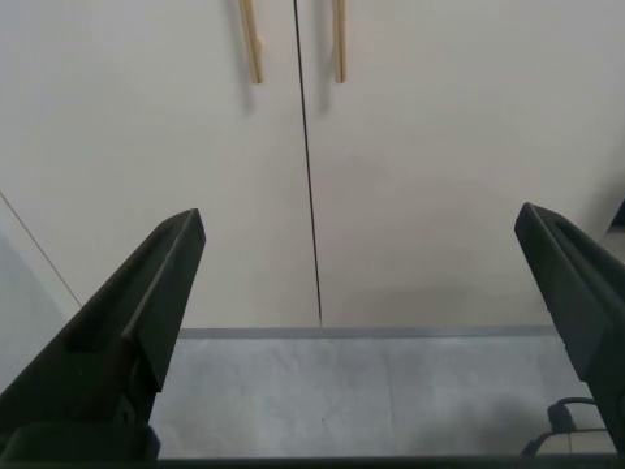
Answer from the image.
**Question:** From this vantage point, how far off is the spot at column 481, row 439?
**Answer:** 0.645m.

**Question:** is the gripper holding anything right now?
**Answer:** no, its jaws are open with nothing between them.

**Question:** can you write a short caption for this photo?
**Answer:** a robot's gripper faces a pair of pale cabinet doors above a grey floor.

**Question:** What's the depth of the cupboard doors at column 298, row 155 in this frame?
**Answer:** 0.484m.

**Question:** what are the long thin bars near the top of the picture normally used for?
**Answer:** they're handles, used for pulling the doors open.

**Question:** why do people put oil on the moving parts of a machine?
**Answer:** oil cuts down friction so the parts move smoothly and wear out more slowly.

